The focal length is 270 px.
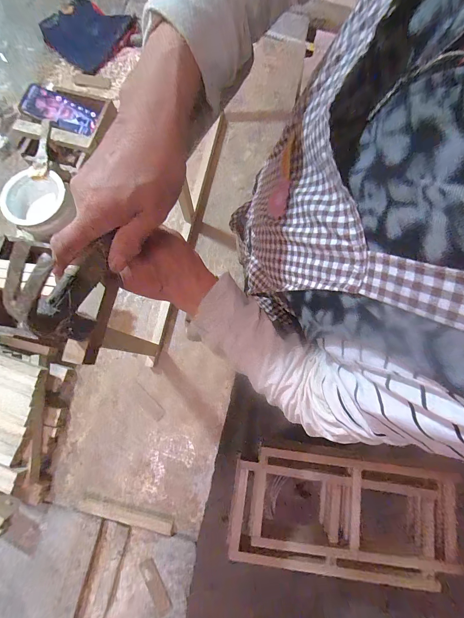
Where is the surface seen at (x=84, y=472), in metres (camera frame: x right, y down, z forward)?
(-0.284, 0.317, 0.508)

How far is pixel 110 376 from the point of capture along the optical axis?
1.775 ft

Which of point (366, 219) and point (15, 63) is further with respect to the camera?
point (15, 63)

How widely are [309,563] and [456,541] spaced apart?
19.75 inches

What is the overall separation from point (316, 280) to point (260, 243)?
0.114 meters

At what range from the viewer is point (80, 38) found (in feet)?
2.415

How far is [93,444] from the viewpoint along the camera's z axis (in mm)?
522

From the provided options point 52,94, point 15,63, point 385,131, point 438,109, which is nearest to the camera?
point 438,109

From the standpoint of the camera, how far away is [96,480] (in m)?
0.504

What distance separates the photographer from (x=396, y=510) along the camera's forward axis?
3.109 feet

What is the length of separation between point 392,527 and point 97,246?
1.258 m

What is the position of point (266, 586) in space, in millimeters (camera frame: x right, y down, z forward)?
(156, 1241, 1164)

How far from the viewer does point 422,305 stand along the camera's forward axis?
0.527 feet

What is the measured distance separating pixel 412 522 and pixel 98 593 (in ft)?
3.303

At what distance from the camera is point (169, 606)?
460 millimetres

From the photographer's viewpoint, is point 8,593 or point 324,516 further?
point 324,516

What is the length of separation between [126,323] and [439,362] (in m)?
0.523

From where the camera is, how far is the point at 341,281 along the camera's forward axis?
8.34 inches

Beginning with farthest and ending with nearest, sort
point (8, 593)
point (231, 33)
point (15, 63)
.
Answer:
point (15, 63) > point (8, 593) > point (231, 33)

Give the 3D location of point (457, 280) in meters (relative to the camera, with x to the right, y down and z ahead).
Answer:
(0.124, -0.016, 0.147)

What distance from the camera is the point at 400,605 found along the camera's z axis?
0.995 m

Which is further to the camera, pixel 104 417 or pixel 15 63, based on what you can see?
pixel 15 63

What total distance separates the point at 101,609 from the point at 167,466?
243 mm
